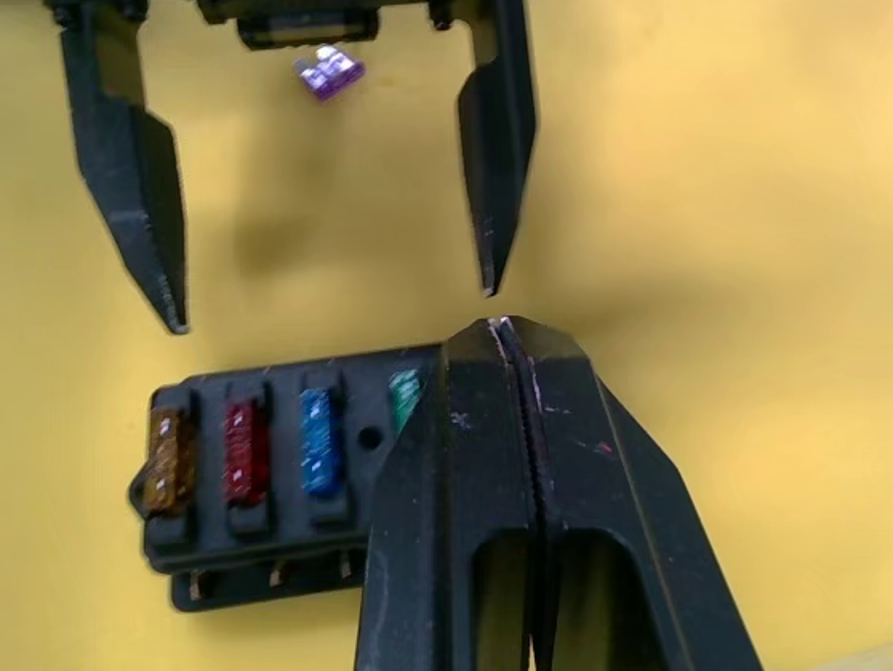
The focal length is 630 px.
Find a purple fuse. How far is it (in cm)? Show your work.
Position in the image: (325, 72)
Edges: (304, 85), (350, 55)
Apparent span = √((350 − 304)² + (85 − 55)²) = 55 px
Actual span ≈ 1.7 cm
Distance = focal length × actual span / apparent span = 630 × 1.7 / 55 = 19.5 cm
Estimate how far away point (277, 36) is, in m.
0.16
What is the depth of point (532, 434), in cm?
6.7
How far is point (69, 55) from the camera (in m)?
0.13
